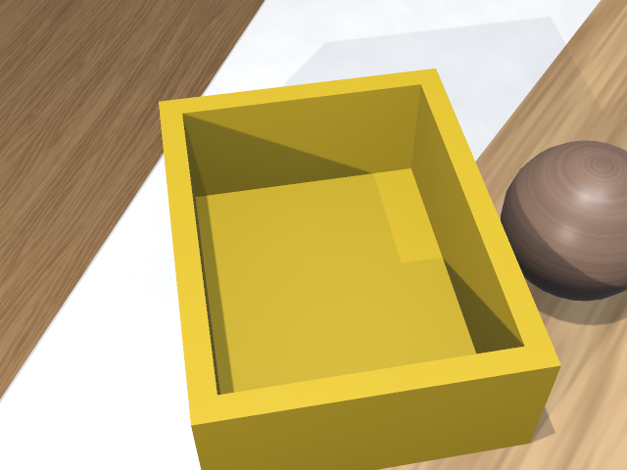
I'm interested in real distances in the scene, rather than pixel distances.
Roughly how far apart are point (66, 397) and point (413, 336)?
11.8 cm

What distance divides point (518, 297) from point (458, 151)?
6.2 centimetres

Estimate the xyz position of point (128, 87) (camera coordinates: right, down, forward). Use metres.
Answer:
(-0.353, -0.282, 1.676)

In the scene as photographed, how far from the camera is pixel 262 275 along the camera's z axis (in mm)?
317

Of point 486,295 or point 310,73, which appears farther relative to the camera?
point 310,73

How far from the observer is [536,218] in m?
0.282

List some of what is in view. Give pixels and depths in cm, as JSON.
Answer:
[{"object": "ball", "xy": [571, 220], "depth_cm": 27.6}]

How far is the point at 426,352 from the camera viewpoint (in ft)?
0.970

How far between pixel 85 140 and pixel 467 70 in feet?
4.213

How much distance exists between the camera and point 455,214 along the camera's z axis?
297 millimetres

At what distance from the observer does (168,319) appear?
0.309 m

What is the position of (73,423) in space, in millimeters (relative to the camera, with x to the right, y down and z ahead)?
(-77, 61, 283)

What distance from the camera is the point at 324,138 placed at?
330mm

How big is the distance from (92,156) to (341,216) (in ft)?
4.245

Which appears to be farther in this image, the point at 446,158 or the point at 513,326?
the point at 446,158

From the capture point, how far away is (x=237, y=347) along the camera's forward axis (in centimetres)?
29.7

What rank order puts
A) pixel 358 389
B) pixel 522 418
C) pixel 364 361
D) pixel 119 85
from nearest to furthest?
pixel 358 389 → pixel 522 418 → pixel 364 361 → pixel 119 85

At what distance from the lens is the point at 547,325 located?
0.306m
